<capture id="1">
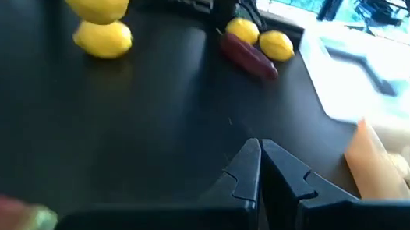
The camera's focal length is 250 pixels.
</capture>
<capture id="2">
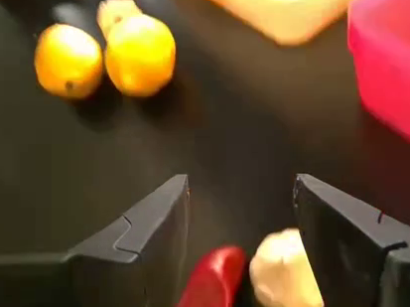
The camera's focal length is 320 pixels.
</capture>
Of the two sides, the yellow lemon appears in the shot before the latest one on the right.
